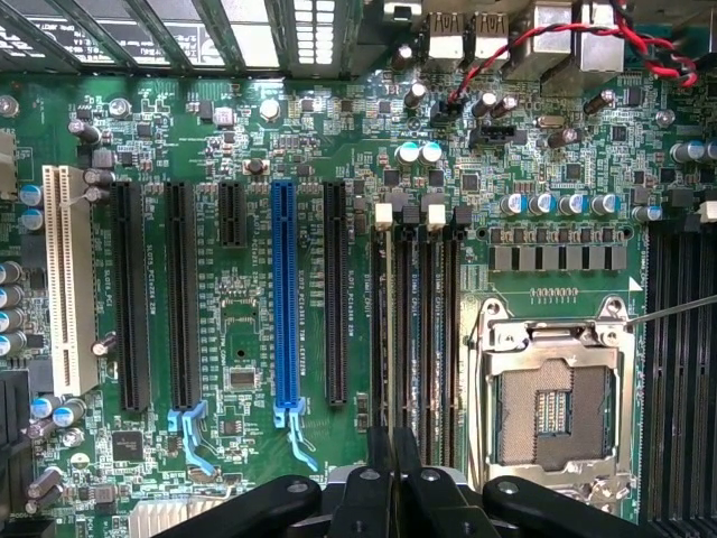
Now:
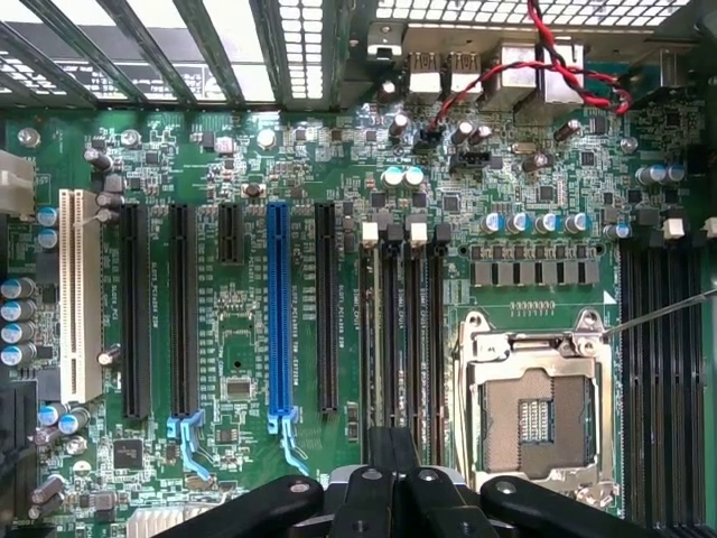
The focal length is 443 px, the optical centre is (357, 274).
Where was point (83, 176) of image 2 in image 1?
[68, 150]
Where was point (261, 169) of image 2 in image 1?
[264, 144]
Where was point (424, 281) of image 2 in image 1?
[439, 266]
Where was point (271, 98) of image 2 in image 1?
[275, 63]
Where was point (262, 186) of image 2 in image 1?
[266, 162]
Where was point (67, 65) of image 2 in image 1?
[45, 23]
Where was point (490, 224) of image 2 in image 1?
[512, 205]
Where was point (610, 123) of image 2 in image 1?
[645, 94]
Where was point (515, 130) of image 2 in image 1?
[542, 101]
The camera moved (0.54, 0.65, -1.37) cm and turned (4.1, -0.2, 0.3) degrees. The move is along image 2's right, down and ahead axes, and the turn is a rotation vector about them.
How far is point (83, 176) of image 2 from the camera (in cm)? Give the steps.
Same point in image 1: (68, 150)
Lens distortion: small
Without the rotation = (68, 150) rotated by (-4.1, 0.2, -0.3) degrees = (75, 185)
Shift in y = 185 - 176 = 9 px, too small to triangulate
Depth by eye: about 19.1 cm
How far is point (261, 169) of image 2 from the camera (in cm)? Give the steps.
Same point in image 1: (264, 144)
Lens distortion: small
Without the rotation = (264, 144) rotated by (-4.1, 0.2, -0.3) degrees = (267, 178)
Shift in y = 178 - 169 = 9 px, too small to triangulate
Depth by eye: about 19.8 cm
